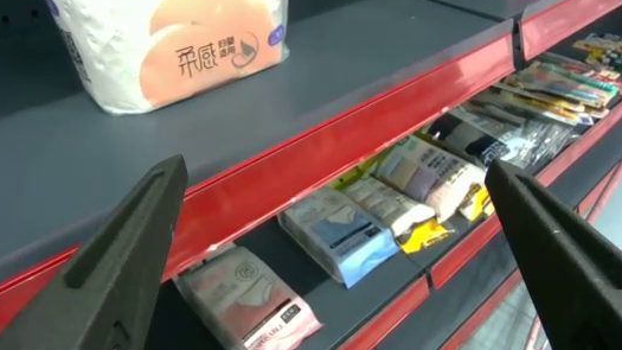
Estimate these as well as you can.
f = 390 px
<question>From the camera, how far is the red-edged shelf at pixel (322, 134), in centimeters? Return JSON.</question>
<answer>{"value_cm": 26.9}</answer>
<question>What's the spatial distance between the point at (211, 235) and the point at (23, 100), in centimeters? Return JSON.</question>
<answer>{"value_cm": 19.2}</answer>
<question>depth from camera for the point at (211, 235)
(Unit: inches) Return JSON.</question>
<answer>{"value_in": 9.2}</answer>
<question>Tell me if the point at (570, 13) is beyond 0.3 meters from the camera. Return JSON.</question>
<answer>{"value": true}</answer>
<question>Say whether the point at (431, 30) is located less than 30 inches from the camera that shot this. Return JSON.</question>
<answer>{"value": true}</answer>
